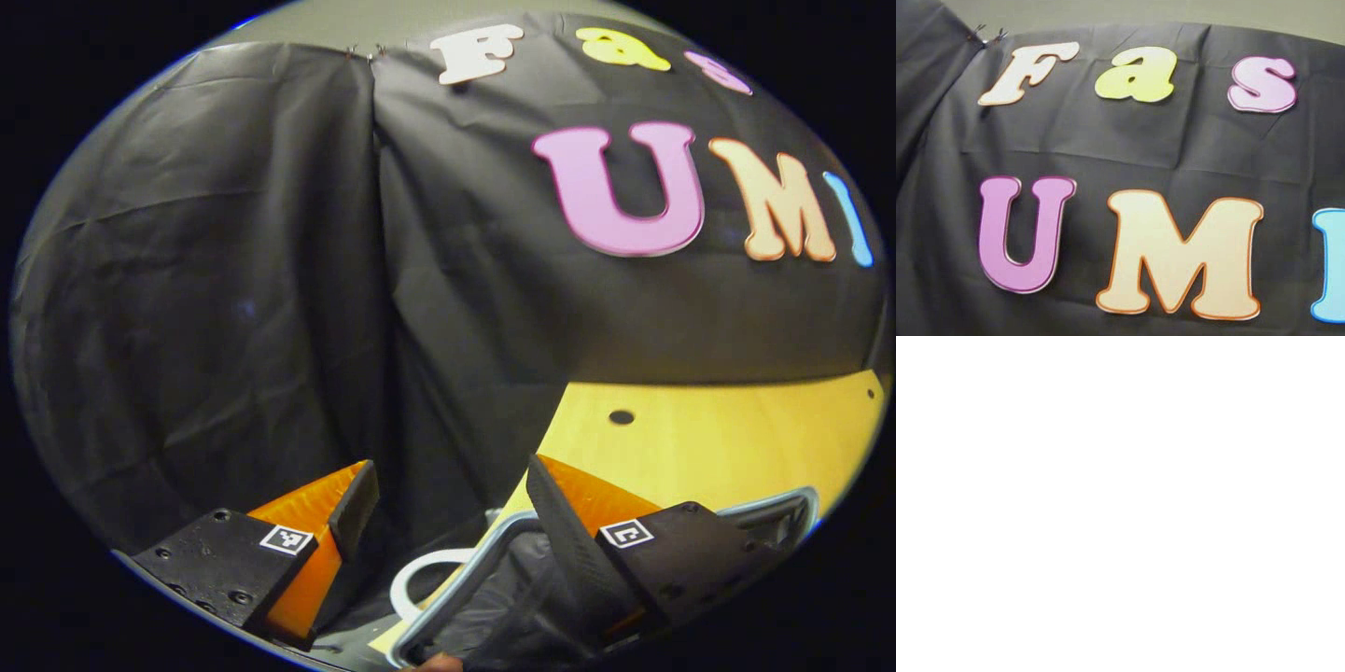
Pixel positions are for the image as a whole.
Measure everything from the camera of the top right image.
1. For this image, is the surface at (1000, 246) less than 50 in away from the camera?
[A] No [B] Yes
[B]
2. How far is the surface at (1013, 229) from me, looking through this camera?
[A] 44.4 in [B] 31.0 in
[B]
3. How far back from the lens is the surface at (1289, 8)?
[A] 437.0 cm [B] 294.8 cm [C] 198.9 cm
[C]
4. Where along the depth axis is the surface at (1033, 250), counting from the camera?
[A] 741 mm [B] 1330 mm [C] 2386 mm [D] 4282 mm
[A]
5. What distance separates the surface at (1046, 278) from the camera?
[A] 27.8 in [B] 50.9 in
[A]
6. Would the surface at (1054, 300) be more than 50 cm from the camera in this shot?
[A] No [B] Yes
[B]
